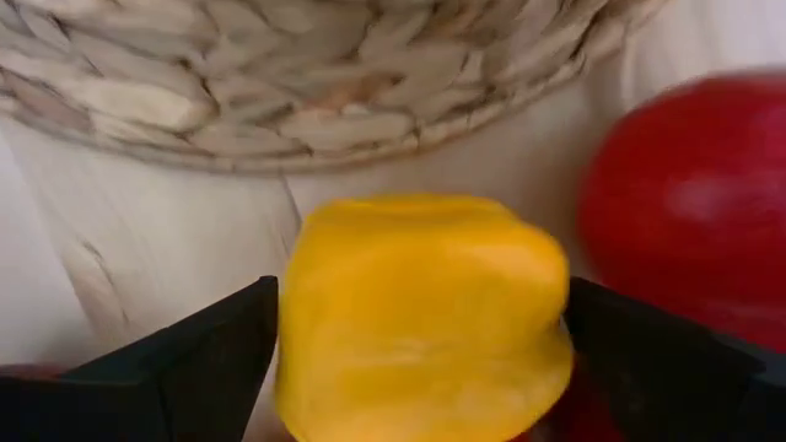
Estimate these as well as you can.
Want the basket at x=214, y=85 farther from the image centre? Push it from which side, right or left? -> right
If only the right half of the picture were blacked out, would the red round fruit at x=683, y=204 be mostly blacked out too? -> yes
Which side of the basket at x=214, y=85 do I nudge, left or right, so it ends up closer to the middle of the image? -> left
